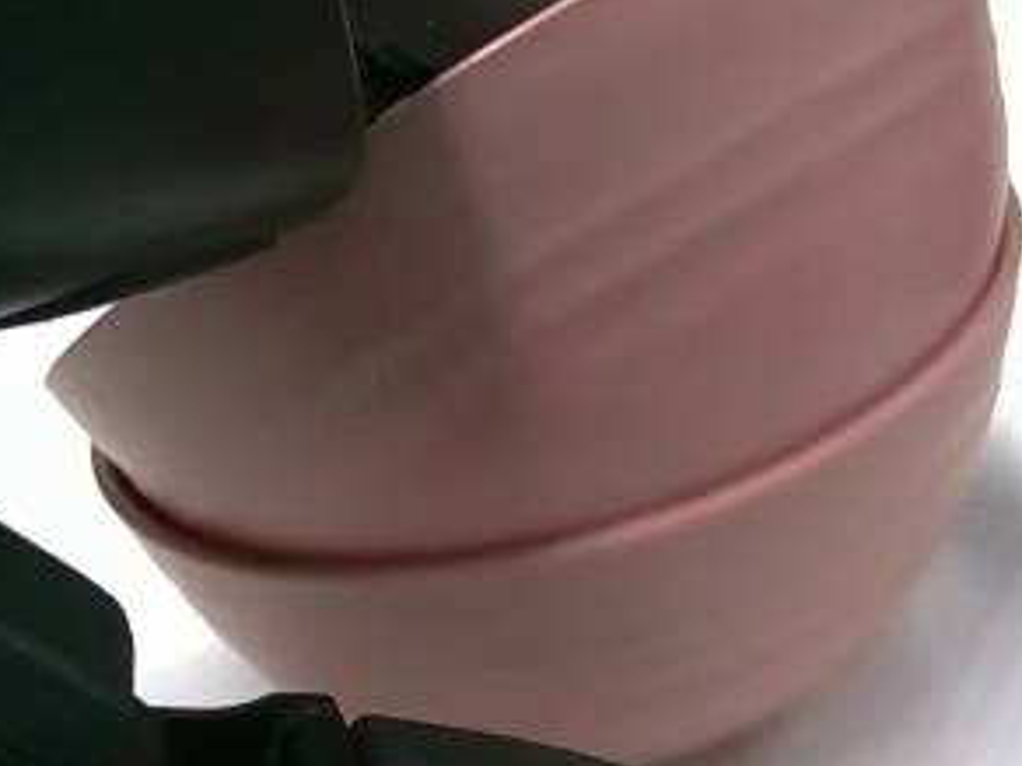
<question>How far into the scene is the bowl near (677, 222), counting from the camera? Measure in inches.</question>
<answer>4.5 in</answer>
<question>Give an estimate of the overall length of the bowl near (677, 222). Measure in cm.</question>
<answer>9.0 cm</answer>
